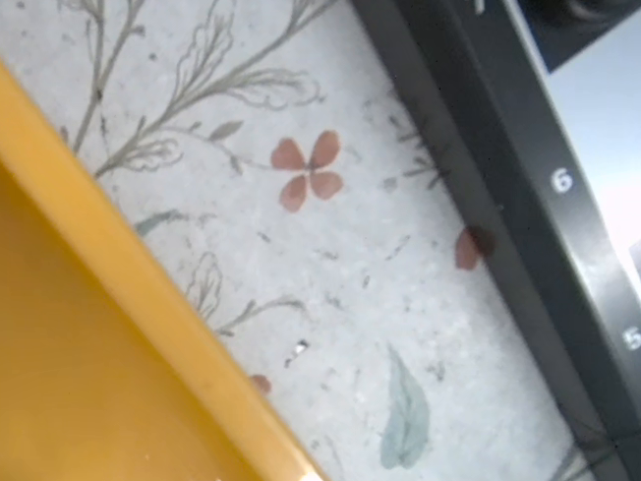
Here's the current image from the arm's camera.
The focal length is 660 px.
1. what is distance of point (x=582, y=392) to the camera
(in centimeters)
Approx. 14.6cm
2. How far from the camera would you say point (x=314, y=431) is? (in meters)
Approx. 0.144m
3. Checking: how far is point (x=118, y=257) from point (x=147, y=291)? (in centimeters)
Approx. 0.4cm
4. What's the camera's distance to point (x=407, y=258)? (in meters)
Approx. 0.145m
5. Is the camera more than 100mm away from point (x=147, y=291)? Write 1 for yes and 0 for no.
0
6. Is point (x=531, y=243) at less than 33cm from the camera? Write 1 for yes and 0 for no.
1
